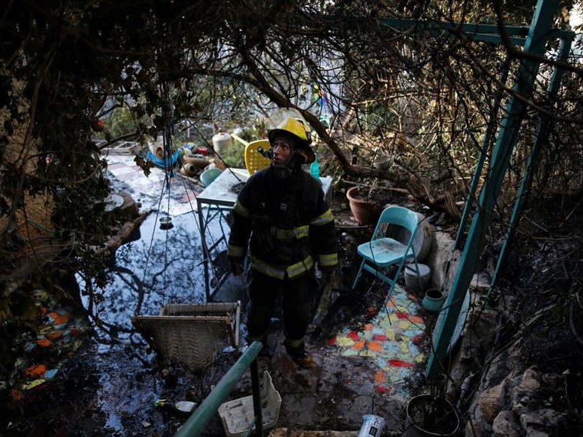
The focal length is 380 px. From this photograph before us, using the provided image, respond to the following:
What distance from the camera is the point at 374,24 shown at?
8.21 ft

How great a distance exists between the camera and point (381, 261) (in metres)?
4.49

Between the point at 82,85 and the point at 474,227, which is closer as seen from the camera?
the point at 82,85

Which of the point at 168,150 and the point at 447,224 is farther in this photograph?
the point at 447,224

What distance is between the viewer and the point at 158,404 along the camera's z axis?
327 cm

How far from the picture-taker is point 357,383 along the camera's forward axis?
138 inches

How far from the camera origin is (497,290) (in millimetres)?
3488

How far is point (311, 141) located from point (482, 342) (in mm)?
2235

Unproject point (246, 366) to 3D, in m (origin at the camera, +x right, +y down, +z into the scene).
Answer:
(-0.20, 0.67, 1.71)

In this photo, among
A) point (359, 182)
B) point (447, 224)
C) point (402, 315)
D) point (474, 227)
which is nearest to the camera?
point (474, 227)

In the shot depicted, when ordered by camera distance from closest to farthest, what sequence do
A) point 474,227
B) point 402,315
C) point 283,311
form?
point 474,227, point 283,311, point 402,315

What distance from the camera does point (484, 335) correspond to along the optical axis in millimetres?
3268

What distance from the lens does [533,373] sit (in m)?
2.23

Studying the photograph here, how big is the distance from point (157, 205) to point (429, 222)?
16.7ft

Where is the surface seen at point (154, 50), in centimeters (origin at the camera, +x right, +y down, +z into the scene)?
(-72, -88, 196)

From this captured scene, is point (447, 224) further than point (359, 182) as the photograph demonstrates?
No

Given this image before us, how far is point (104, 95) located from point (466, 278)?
2784 mm

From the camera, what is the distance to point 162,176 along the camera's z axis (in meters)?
8.91

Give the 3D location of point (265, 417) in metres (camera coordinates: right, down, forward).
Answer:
(-0.21, 1.60, 3.03)

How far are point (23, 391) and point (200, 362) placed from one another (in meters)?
1.61

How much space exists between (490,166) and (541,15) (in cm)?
89

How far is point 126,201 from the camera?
6651 millimetres

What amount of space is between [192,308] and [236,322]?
0.47 meters
